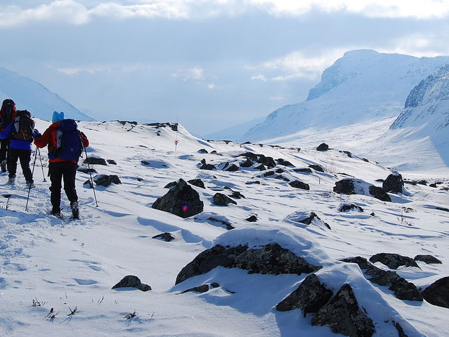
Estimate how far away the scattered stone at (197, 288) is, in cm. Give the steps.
Edges: (180, 293), (209, 285)
Physical size ≈ 34.5 cm
Apparent size = √((209 - 180)² + (293 - 285)²) = 30 px
Focal length ≈ 510 px
Distance from the camera = focal length × physical size / apparent size = 510 × 34.5 / 30 = 586.5 cm
